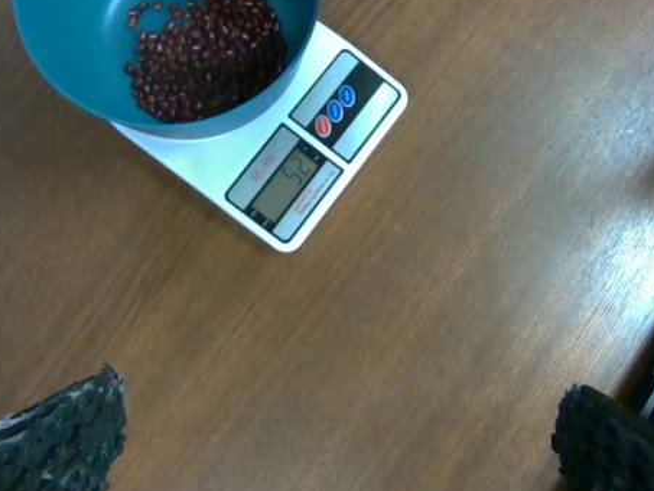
> the depth at the surface at 129,441?
A) 153 mm
B) 325 mm
B
> Let me know the depth of the surface at 368,230.
A) 739 mm
B) 76 mm
C) 162 mm
D) 346 mm
D
> From where this photo was taken, how far away is the surface at 3,347?
A) 779 mm
B) 510 mm
C) 333 mm
C
> Find the distance between the surface at 404,227 and the surface at 129,441.
A) 481 mm
B) 172 mm
C) 243 mm
D) 342 mm
C
> What's the straight distance from the surface at 430,471 over to the surface at 3,347?
A) 309 mm
B) 170 mm
A
> Estimate how far from the lens the surface at 430,471 is.
A) 168 mm
B) 323 mm
B
> depth of the surface at 404,227
A) 346 mm
B) 158 mm
A
> At what distance from the camera does the surface at 415,12 appear?
A) 240 mm
B) 371 mm
B
